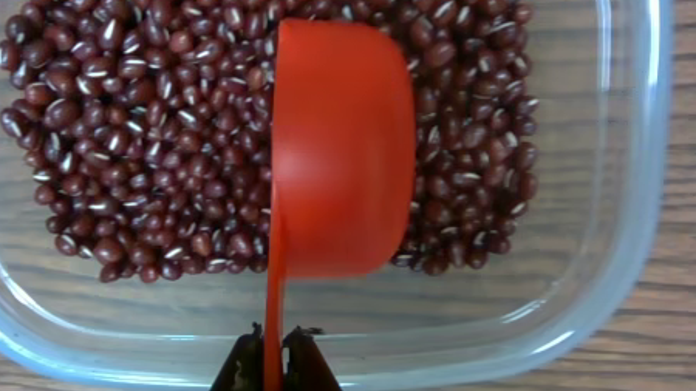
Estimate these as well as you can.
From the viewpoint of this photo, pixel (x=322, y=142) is 0.097m away.
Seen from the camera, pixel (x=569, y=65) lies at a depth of 0.178m.
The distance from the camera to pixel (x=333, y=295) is 0.187m.
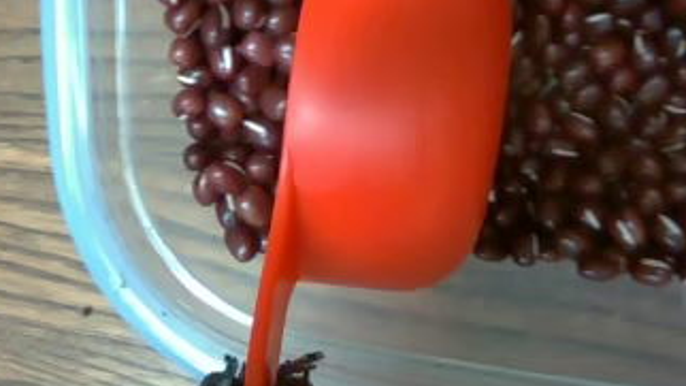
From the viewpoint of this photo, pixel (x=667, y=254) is 0.134m away.
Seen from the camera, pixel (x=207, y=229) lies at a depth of 0.181m.
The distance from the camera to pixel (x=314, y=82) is 0.091m.
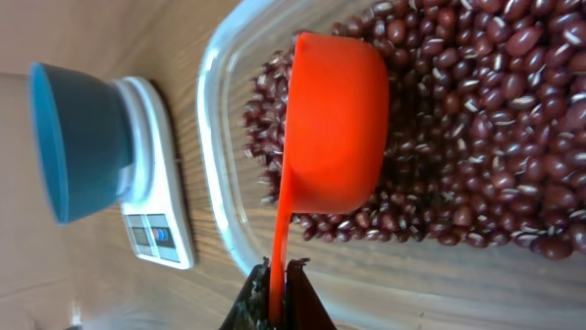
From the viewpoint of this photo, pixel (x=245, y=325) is 0.060m away.
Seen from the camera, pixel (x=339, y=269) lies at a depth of 0.199m.
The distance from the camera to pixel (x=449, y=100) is 0.115m.
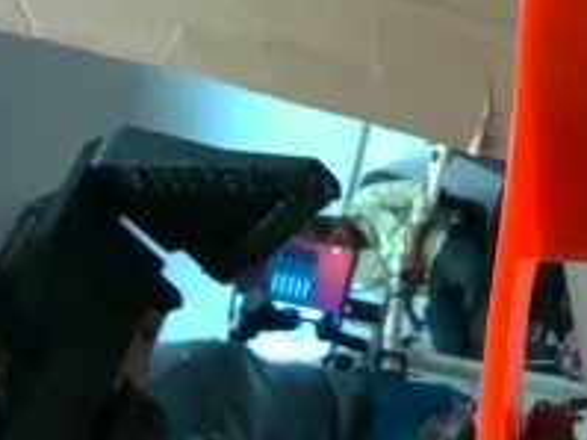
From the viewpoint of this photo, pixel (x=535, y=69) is 0.088m away.
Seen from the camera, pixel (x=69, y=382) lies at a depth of 0.324m.
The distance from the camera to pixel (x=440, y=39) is 1.010m.
